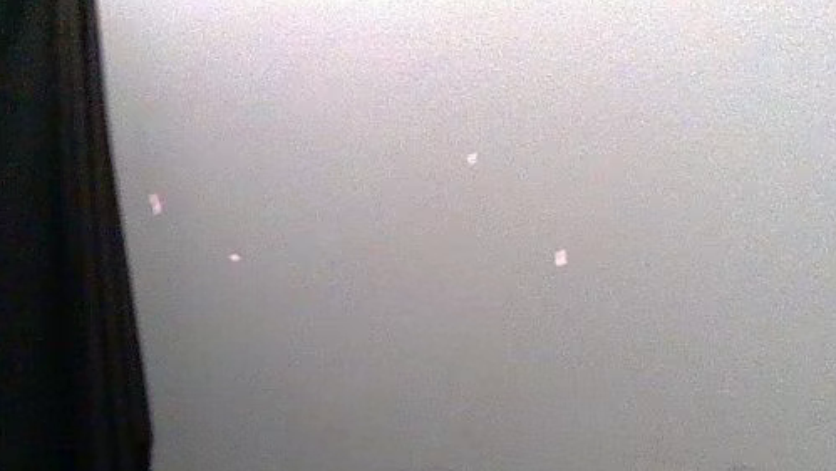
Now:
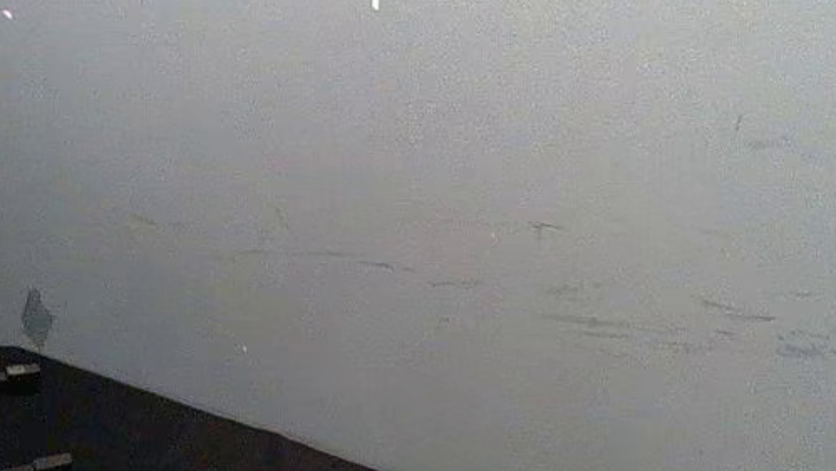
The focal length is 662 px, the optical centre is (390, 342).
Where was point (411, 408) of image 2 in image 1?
out of view
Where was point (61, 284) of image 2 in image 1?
out of view
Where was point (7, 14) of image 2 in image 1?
[235, 257]
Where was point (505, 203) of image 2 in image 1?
[699, 442]
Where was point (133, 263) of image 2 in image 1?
[324, 469]
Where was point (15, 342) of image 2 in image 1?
out of view
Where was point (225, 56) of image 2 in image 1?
[420, 297]
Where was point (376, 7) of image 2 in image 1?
[561, 262]
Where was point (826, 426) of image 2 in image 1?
out of view
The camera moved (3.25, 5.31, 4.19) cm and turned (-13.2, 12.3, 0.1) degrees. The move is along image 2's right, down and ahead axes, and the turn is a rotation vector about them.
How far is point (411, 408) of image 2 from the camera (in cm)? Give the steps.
Same point in image 1: out of view, so can't triangulate
Depth ≈ 53.2 cm
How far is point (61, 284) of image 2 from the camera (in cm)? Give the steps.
Same point in image 1: out of view, so can't triangulate
Depth ≈ 74.0 cm
